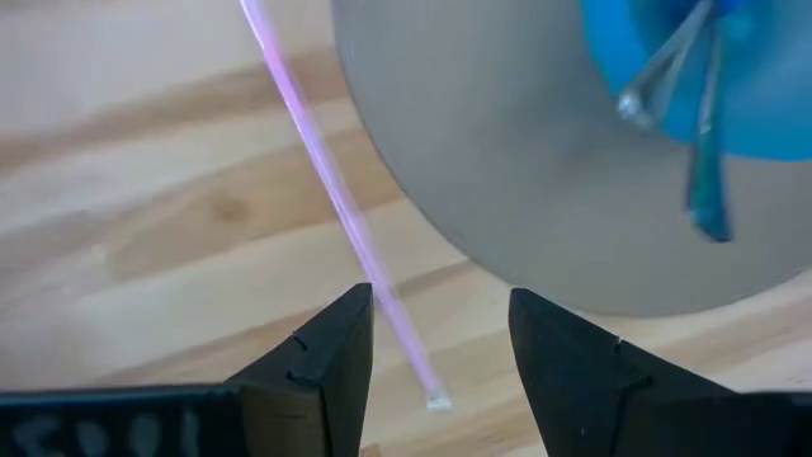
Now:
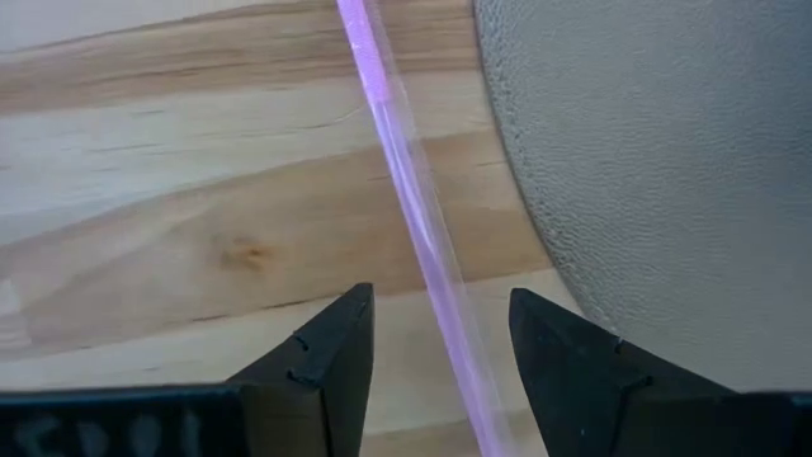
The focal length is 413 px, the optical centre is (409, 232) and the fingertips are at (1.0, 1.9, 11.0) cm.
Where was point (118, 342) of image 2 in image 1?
[165, 271]
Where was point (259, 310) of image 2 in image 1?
[247, 243]
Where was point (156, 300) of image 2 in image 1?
[186, 243]
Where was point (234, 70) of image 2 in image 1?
[217, 109]
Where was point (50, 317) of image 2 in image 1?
[123, 262]
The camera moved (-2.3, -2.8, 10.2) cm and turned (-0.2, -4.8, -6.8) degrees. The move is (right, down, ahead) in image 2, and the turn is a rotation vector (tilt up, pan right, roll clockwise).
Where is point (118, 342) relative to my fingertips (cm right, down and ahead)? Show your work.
Same point in image 1: (165, 271)
Lens distortion: small
With the camera's turn undone = (165, 271) rotated by (0.2, 4.8, 6.8) degrees = (207, 242)
Shift in y = 242 - 342 = -100 px
Pixels from centre = 242 - 232 = 10 px
Depth = (focal length * move down - pixels from centre * move ahead) / shift = (413 * (-2.8) - 10 * 10.2) / (-100) = (-1156.4 - 102) / (-100) = -1258.4 / (-100) = 12.6 cm
Right of the camera = (x - centre x) * depth / focal length = (118 - 409) * 12.6 / 413 = -8.9 cm
Down from the camera = (y - centre y) * depth / focal length = (342 - 232) * 12.6 / 413 = 3.4 cm
From the fingertips = (right, down, depth) - fingertips = (-8.9, 3.4, 12.6) - (1.0, 1.9, 11.0) = (-9.9, 1.5, 1.6) cm
Would the fingertips close on that exact spot? no
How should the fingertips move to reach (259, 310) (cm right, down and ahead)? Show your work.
Same point in image 1: (247, 243)
Lens distortion: small
With the camera's turn undone = (247, 243) rotated by (0.2, 4.8, 6.8) degrees = (286, 225)
Shift in y = 225 - 310 = -85 px
Pixels from centre = 225 - 232 = -7 px
Depth = (focal length * move down - pixels from centre * move ahead) / shift = (413 * (-2.8) - (-7) * 10.2) / (-85) = (-1156.4 - (-71.4)) / (-85) = -1085 / (-85) = 12.8 cm
Right of the camera = (x - centre x) * depth / focal length = (259 - 409) * 12.8 / 413 = -4.6 cm
Down from the camera = (y - centre y) * depth / focal length = (310 - 232) * 12.8 / 413 = 2.4 cm
From the fingertips = (right, down, depth) - fingertips = (-4.6, 2.4, 12.8) - (1.0, 1.9, 11.0) = (-5.6, 0.5, 1.8) cm
Would the fingertips close on that exact spot? no
